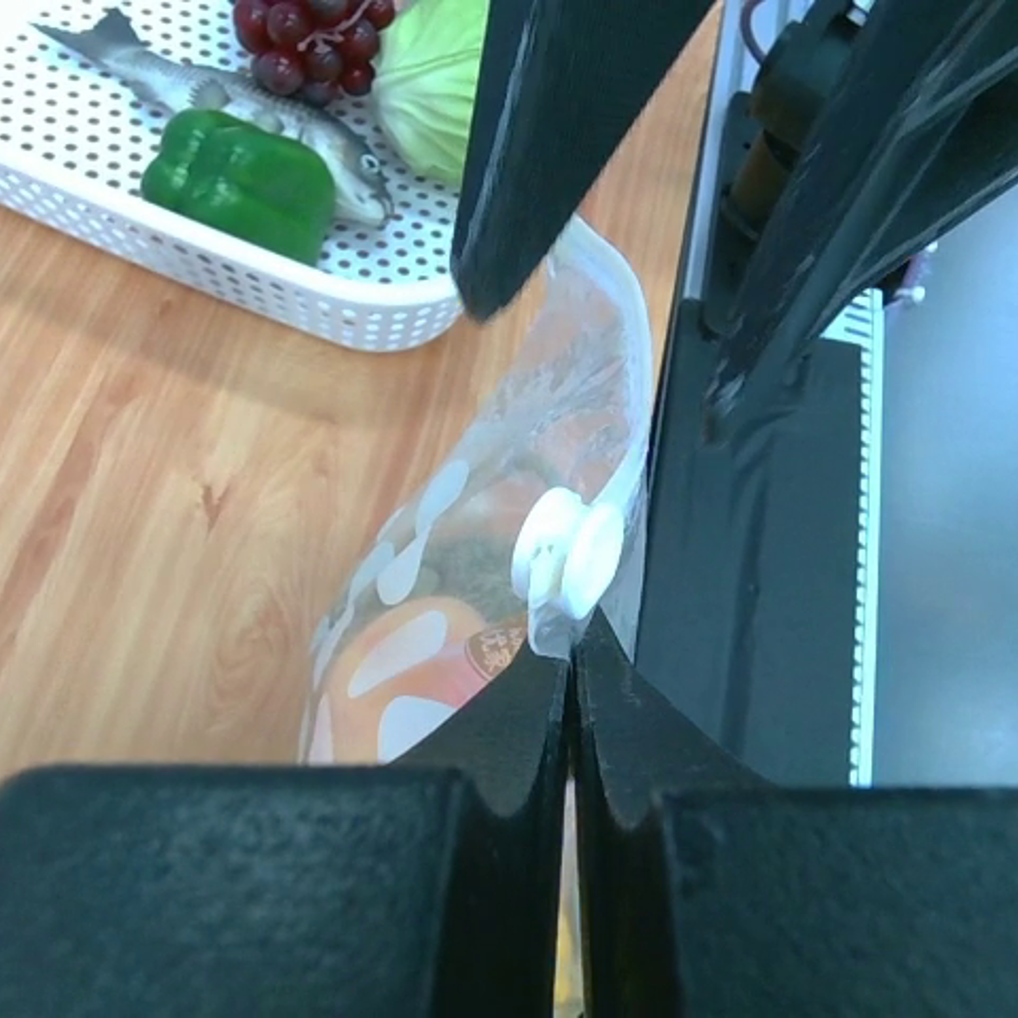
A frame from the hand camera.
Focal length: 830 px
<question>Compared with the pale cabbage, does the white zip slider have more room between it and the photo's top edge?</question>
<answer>yes</answer>
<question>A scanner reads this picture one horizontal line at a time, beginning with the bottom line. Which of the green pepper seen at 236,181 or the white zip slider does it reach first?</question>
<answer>the white zip slider</answer>
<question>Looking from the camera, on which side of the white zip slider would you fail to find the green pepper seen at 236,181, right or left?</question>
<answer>right</answer>
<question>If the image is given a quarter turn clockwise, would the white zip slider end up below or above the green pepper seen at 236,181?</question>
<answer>below</answer>
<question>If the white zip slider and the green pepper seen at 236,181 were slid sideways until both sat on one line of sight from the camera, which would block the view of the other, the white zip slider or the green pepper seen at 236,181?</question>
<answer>the white zip slider</answer>
